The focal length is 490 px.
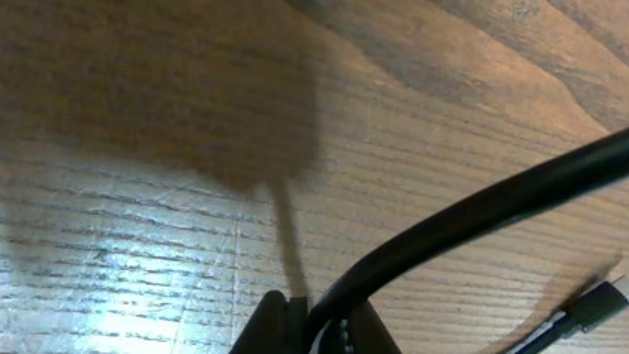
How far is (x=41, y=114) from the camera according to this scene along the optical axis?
0.300 ft

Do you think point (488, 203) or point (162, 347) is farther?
point (162, 347)

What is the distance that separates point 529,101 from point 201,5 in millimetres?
92

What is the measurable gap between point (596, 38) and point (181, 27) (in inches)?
4.47

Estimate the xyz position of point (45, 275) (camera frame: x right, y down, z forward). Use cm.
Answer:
(-5.7, 2.1, 10.4)

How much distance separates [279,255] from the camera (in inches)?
4.86

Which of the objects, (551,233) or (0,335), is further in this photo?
(551,233)

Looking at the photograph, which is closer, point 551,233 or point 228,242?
point 228,242

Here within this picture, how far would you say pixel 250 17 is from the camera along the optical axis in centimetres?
9.8

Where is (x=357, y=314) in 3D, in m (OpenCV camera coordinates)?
(0.007, 0.023, 0.083)

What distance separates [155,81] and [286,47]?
0.028 meters

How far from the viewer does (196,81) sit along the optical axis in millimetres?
99

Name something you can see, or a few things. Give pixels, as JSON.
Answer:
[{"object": "long thin black cable", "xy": [553, 176]}]

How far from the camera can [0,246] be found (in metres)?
0.099

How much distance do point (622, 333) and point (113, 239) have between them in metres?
0.196

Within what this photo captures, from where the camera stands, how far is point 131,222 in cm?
10.6

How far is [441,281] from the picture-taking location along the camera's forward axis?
148 millimetres

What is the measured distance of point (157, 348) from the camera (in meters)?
0.121
